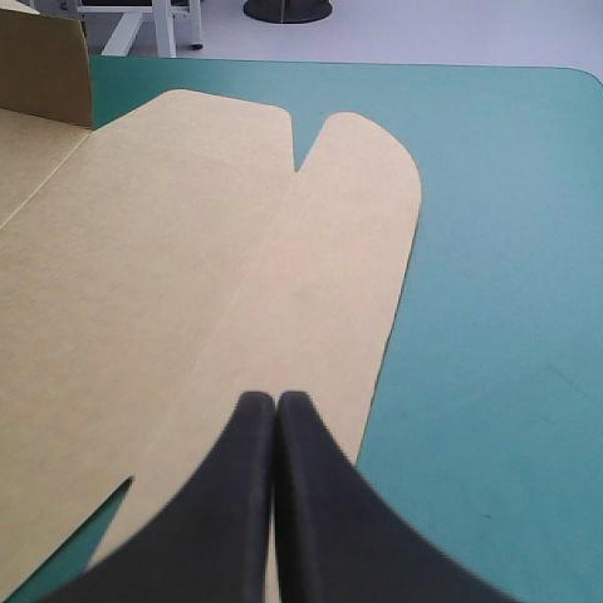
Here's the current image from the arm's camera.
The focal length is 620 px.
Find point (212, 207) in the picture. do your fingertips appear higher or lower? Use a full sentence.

In the picture, the fingertips appear lower than point (212, 207).

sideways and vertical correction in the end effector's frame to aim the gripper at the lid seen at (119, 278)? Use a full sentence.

The sideways and vertical offset from the gripper's axis to the lid seen at (119, 278) is 9.9 cm to the left and 7.5 cm down.

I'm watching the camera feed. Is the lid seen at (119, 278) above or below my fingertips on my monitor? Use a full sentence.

In the image, the lid seen at (119, 278) is above the fingertips.

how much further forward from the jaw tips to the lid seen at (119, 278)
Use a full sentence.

Projected onto the approach axis, the distance from the fingertips to the lid seen at (119, 278) comes to 27.7 cm.

